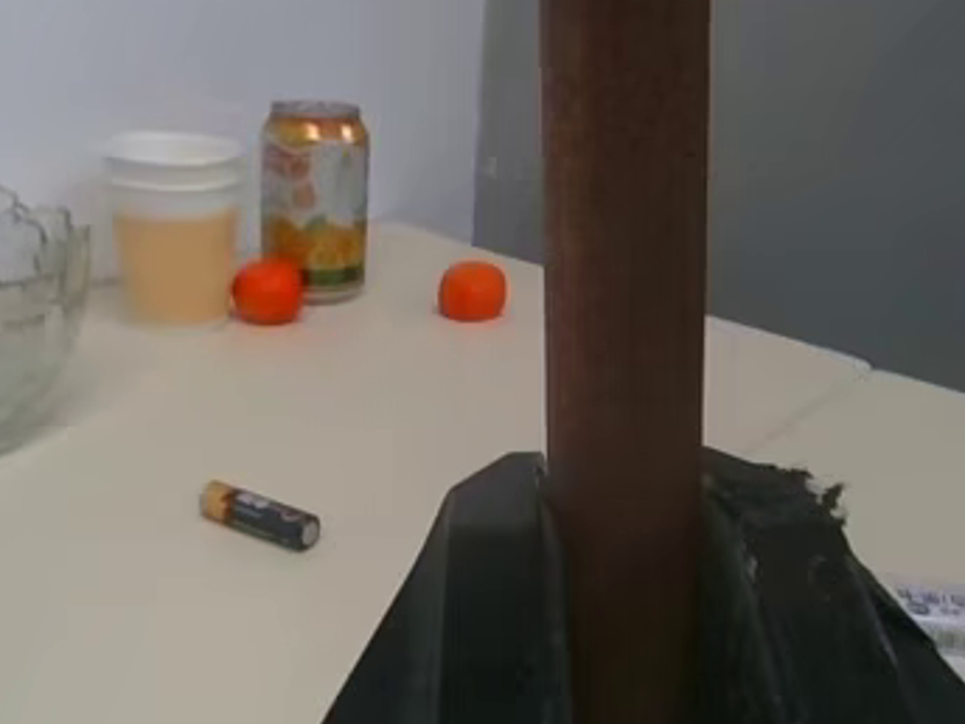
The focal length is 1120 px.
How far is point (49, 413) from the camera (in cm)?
50.2
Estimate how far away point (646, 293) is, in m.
0.08
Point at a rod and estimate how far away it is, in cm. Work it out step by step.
Pixel: (626, 214)
Opposite edges: (545, 381), (702, 381)
Span in pixels = 702 - 545 = 157 px
Actual span ~ 1.1 cm
Distance from the camera = focal length * actual span / span in pixels = 1120 * 1.1 / 157 = 7.8 cm
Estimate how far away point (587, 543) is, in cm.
8.2
